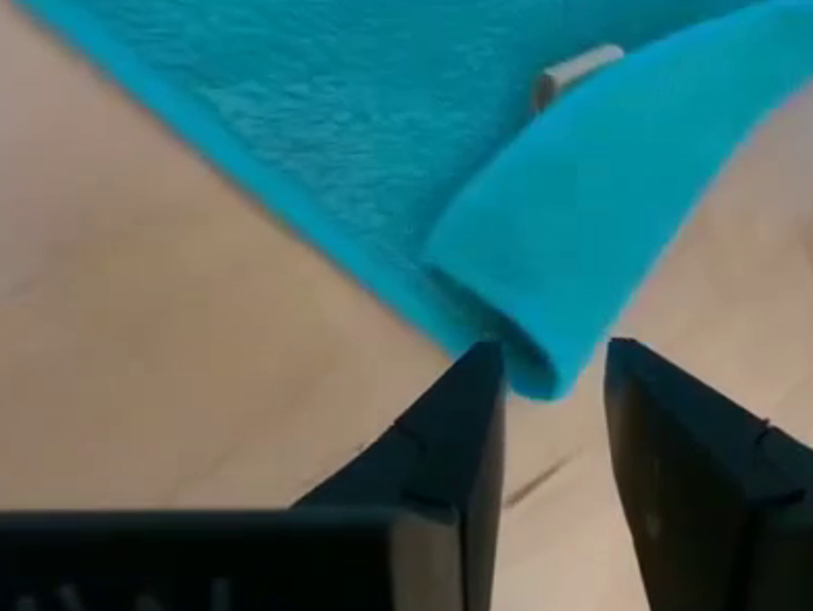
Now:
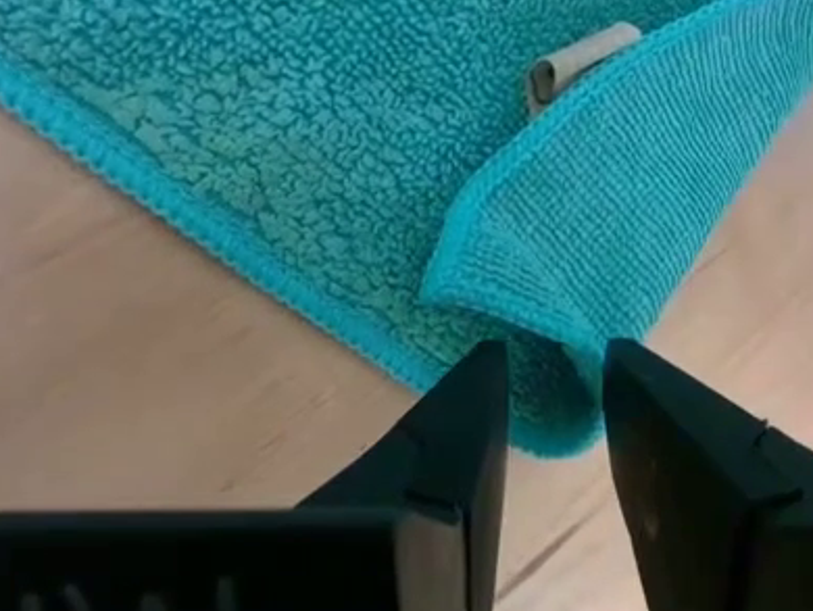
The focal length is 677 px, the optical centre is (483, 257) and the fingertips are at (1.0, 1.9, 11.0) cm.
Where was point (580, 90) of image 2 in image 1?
[577, 104]
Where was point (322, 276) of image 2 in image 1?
[369, 243]
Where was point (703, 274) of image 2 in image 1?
[672, 261]
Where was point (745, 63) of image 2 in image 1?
[715, 87]
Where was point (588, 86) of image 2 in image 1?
[584, 101]
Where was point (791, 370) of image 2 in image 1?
[745, 349]
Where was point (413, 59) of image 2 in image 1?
[445, 73]
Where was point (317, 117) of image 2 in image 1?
[370, 118]
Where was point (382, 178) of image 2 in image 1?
[417, 167]
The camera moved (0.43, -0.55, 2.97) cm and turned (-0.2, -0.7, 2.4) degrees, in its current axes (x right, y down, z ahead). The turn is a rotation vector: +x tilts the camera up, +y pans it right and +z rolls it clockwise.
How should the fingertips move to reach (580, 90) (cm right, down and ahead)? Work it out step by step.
Same point in image 1: (577, 104)
Lens distortion: small
Without the rotation = (577, 104) rotated by (0.2, 0.7, -2.4) degrees = (579, 97)
Disparity in y = 97 - 90 = 7 px, too small to triangulate
Depth ~ 13.1 cm
Right of the camera = (x - centre x) * depth / focal length = (580 - 483) * 13.1 / 677 = 1.9 cm
Down from the camera = (y - centre y) * depth / focal length = (90 - 257) * 13.1 / 677 = -3.2 cm
From the fingertips = (right, down, depth) - fingertips = (1.9, -3.2, 13.1) - (1.0, 1.9, 11.0) = (0.9, -5.1, 2.1) cm
Between the fingers? no
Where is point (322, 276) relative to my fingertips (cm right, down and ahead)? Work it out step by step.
Same point in image 1: (369, 243)
Lens distortion: small
Without the rotation = (369, 243) rotated by (0.2, 0.7, -2.4) degrees = (377, 245)
Disparity in x = 377 - 322 = 55 px
Pixels from centre = 377 - 483 = -106 px
Depth = (focal length * move right - pixels from centre * move ahead) / disparity = (677 * 0.43 - (-106) * 2.97) / 55 = (291.11 - (-314.82)) / 55 = 605.93 / 55 = 11.0 cm
Right of the camera = (x - centre x) * depth / focal length = (322 - 483) * 11.0 / 677 = -2.6 cm
Down from the camera = (y - centre y) * depth / focal length = (276 - 257) * 11.0 / 677 = 0.3 cm
From the fingertips = (right, down, depth) - fingertips = (-2.6, 0.3, 11.0) - (1.0, 1.9, 11.0) = (-3.6, -1.6, 0.0) cm
Between the fingers? maybe
